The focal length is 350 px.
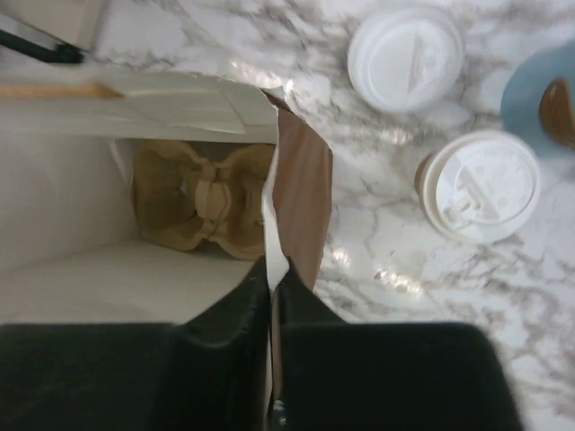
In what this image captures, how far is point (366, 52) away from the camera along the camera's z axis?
317 millimetres

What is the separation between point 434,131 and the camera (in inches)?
13.98

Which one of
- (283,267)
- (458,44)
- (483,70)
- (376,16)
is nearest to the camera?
(283,267)

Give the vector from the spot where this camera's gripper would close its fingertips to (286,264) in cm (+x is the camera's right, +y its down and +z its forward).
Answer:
(0.5, -0.3, -2.0)

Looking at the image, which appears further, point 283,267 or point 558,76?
point 558,76

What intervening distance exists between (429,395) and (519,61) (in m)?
0.403

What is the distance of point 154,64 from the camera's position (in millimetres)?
372

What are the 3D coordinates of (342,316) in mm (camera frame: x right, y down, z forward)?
(61, 114, 407)

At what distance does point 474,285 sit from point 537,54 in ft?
0.770

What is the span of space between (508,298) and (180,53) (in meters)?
0.440

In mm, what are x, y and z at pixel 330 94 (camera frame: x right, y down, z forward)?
(41, -125, 359)

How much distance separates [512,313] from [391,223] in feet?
0.556

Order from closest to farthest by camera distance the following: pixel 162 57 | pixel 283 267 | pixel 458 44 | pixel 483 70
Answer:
pixel 283 267 < pixel 458 44 < pixel 483 70 < pixel 162 57

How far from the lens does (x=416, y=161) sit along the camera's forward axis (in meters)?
0.363

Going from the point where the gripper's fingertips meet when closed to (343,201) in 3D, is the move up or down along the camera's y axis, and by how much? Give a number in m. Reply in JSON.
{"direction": "up", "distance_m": 0.037}

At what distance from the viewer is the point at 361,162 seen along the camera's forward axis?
1.213 ft

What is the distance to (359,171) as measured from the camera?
0.372m

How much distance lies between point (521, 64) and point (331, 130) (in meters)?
0.190

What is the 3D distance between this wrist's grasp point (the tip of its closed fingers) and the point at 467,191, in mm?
191

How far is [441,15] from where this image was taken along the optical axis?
0.292 meters

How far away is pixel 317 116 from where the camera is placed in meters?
0.365

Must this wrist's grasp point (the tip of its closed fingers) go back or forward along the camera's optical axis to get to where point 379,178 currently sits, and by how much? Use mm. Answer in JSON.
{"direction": "forward", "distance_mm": 222}

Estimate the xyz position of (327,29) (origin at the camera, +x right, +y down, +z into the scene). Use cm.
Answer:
(3.7, -18.6, 34.7)

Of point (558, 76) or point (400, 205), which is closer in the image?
point (558, 76)

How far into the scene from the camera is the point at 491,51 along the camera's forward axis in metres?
0.335

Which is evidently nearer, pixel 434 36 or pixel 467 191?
pixel 467 191

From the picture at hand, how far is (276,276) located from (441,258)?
1.026ft
